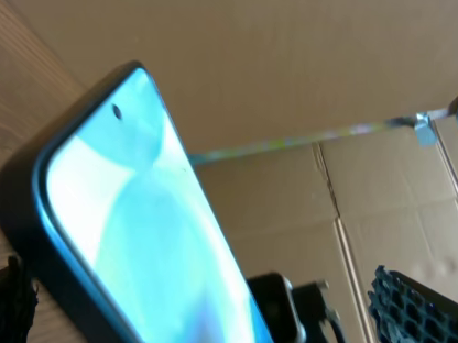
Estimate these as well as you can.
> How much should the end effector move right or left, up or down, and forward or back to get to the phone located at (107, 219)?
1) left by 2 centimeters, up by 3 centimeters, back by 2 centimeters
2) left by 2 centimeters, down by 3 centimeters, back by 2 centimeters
1) left by 2 centimeters, up by 3 centimeters, back by 2 centimeters
